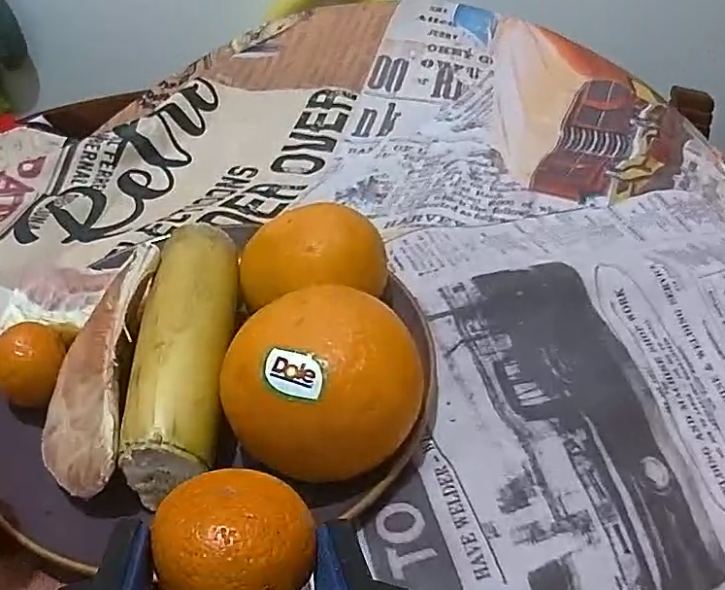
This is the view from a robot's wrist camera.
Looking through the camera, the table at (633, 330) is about 258 millimetres away.
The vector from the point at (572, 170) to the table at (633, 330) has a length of 169 millimetres.
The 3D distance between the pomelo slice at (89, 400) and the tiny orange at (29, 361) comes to 46 millimetres.
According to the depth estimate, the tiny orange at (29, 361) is 213 millimetres from the camera.
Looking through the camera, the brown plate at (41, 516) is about 178 millimetres away.
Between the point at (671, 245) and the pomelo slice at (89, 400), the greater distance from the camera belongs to the point at (671, 245).
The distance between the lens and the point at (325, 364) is 171 millimetres.
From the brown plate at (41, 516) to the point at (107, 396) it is 51 millimetres.
